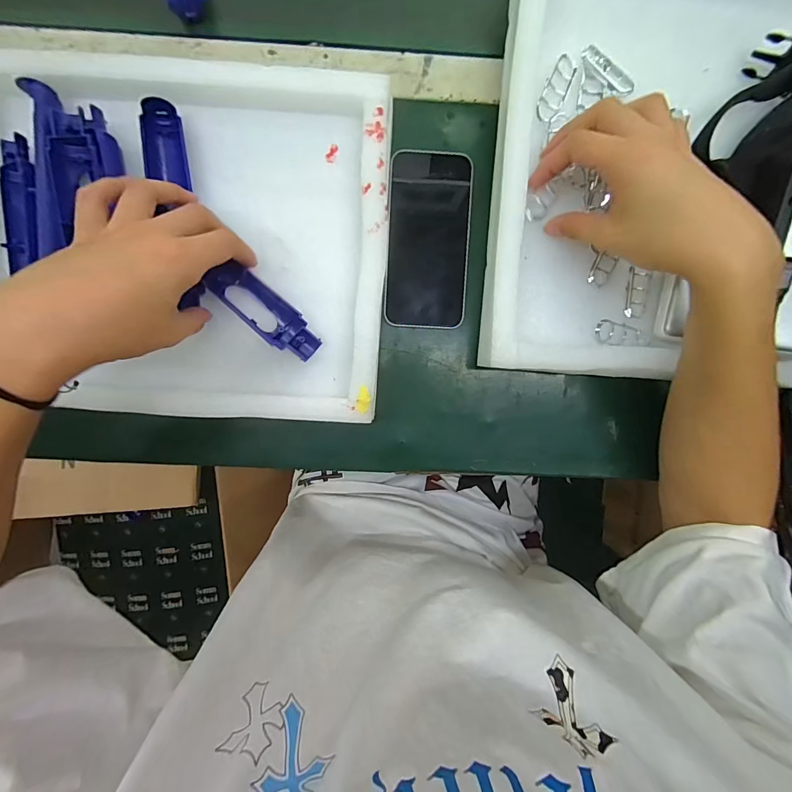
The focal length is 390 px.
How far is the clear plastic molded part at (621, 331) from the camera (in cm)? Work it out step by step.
Edges: (593, 330), (649, 338)
Real size parallel to the image plane ~ 5.0 cm
Size in pixels = sqrt((649 - 593)**2 + (338 - 330)**2) = 57 px
Distance from the camera = focal length * real size / size in pixels = 390 * 5.0 / 57 = 34.2 cm
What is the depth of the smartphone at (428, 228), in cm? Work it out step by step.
Edges: (433, 151), (424, 328)
Real size parallel to the image plane ~ 16.5 cm
Size in pixels = sqrt((433 - 424)**2 + (328 - 151)**2) = 177 px
Distance from the camera = focal length * real size / size in pixels = 390 * 16.5 / 177 = 36.4 cm
